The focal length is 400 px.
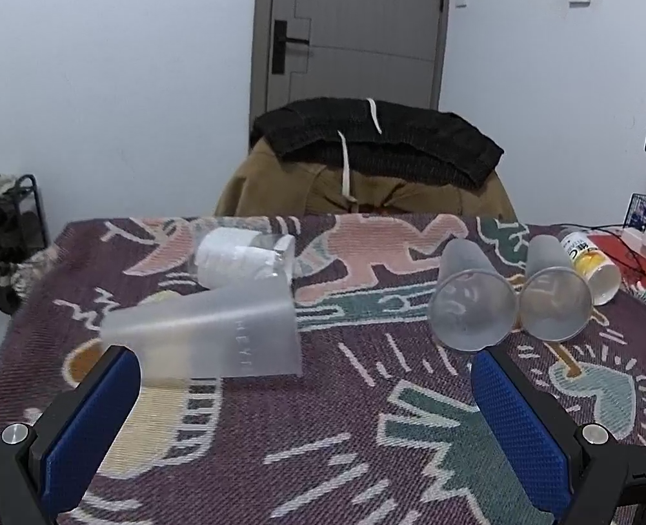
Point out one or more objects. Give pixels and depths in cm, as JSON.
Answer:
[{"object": "frosted cup", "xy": [216, 332], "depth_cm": 27.7}, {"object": "patterned purple blanket", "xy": [364, 462], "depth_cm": 25.3}]

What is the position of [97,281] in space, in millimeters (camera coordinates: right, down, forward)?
(-251, 26, 392)

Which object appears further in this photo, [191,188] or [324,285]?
[191,188]

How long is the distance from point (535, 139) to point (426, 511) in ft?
4.202

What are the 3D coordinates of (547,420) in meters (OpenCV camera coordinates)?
(0.051, 0.036, 0.075)

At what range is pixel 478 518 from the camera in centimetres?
21.0

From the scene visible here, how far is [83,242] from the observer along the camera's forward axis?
420mm

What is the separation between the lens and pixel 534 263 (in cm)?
41.5

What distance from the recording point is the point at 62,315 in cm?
32.5

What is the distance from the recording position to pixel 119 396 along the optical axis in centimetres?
9.3

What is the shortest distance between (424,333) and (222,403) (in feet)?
0.679

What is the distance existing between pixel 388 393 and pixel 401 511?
0.355ft

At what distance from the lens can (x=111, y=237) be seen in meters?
0.444

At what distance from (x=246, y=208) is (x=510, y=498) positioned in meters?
0.611

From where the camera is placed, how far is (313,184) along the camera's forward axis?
719mm

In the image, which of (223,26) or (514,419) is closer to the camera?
(514,419)

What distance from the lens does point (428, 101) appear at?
1730 millimetres

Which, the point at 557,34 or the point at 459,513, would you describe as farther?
the point at 557,34
